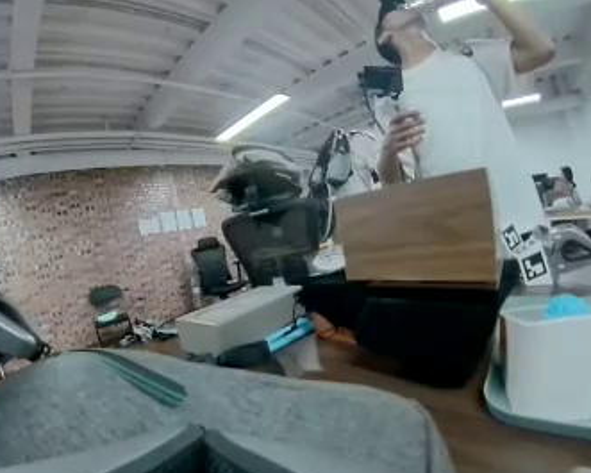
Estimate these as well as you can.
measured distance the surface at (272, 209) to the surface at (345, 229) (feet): 3.1
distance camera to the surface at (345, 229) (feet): 1.3
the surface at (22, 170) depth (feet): 6.9
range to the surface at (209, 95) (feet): 11.0
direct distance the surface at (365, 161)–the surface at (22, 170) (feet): 11.7
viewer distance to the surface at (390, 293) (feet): 1.1
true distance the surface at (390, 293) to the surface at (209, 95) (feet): 12.4
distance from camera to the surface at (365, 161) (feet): 6.6
